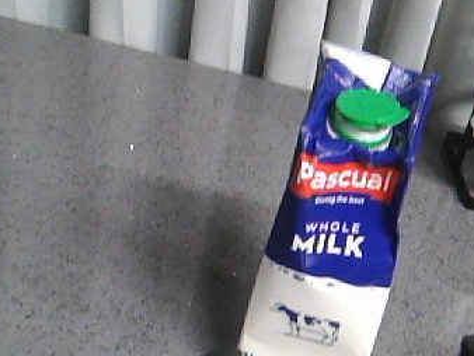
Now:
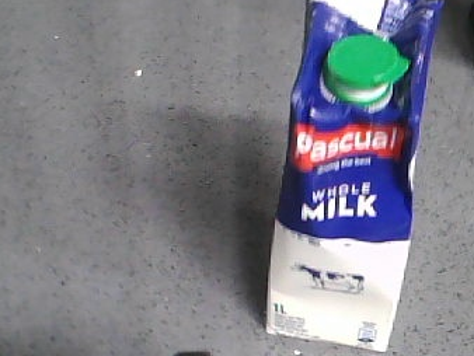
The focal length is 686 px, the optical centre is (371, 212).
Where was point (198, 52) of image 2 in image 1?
[191, 137]
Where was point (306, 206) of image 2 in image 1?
[298, 237]
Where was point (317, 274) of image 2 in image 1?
[295, 316]
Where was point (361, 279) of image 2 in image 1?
[336, 327]
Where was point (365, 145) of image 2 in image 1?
[360, 184]
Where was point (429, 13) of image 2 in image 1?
[428, 82]
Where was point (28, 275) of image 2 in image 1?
out of view
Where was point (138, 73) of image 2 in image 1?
[131, 147]
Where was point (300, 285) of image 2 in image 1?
[275, 330]
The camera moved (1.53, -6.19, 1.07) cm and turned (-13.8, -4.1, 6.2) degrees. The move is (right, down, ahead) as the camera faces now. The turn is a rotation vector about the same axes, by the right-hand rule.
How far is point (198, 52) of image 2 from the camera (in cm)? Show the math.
Same point in image 1: (191, 137)
Lens distortion: small
Without the rotation = (191, 137) rotated by (13.8, 4.1, -6.2) degrees = (218, -17)
Disparity in y = -17 - 52 = -69 px
Pixels from centre = -17 - 212 = -229 px
Depth = (focal length × move down - pixels from centre × move ahead) / disparity = (686 × (-6.19) - (-229) × 1.07) / (-69) = (-4246.34 - (-245.03)) / (-69) = -4001.31 / (-69) = 58.0 cm
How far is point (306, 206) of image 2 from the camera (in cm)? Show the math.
Same point in image 1: (298, 237)
Lens distortion: small
Without the rotation = (298, 237) rotated by (13.8, 4.1, -6.2) degrees = (341, 76)
Disparity in y = 76 - 206 = -130 px
Pixels from centre = 76 - 212 = -136 px
Depth = (focal length × move down - pixels from centre × move ahead) / disparity = (686 × (-6.19) - (-136) × 1.07) / (-130) = (-4246.34 - (-145.52)) / (-130) = -4100.82 / (-130) = 31.5 cm
